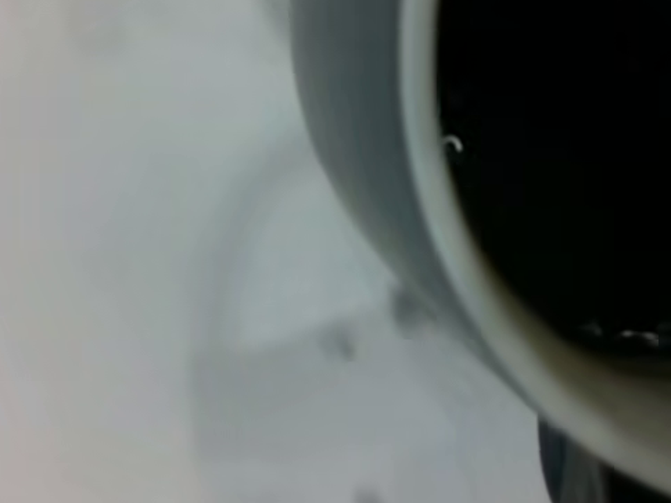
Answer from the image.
From the lens, point (88, 445) is about 18.5 cm away.
Point (244, 438) sits 18.8 cm from the camera.
From the viewpoint of this photo, point (189, 7) is 16.2 cm away.
Point (277, 232) has a depth from the camera of 17.5 cm.
The segment joining point (277, 232) and point (133, 275) has a length of 3.1 cm.
